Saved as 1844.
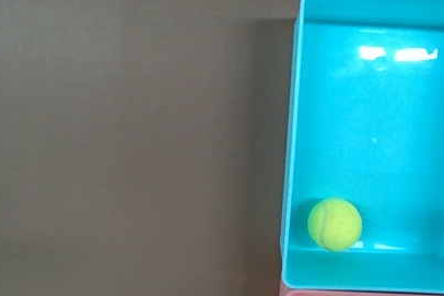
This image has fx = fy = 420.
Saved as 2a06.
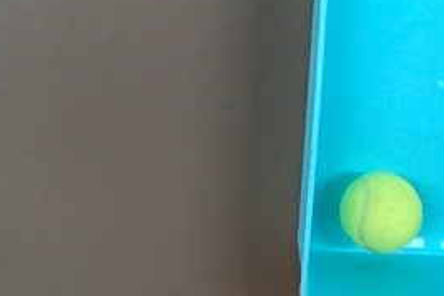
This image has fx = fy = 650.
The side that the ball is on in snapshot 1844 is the right.
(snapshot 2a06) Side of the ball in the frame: right.
